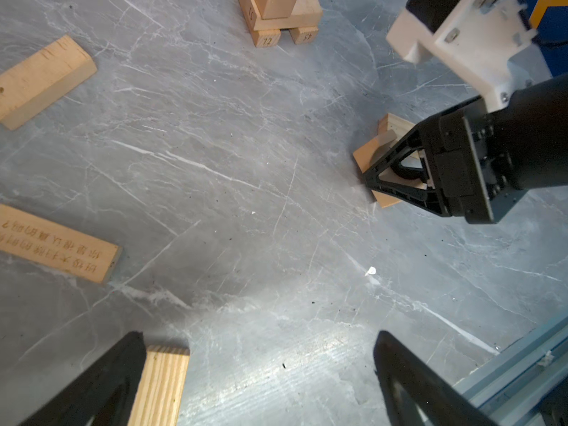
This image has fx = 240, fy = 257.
- the grooved slab near 162,383 depth estimate: 150 millimetres.
- the plain bar near 34,81 depth estimate: 151 millimetres.
- the engraved bar near 49,242 depth estimate: 139 millimetres.
- the spot at pixel 332,233 depth estimate: 235 millimetres.
- the spot at pixel 465,157 depth estimate: 148 millimetres.
- the spot at pixel 370,160 depth estimate: 242 millimetres.
- farther item, the spot at pixel 400,395 vs the spot at pixel 88,90: The spot at pixel 88,90.
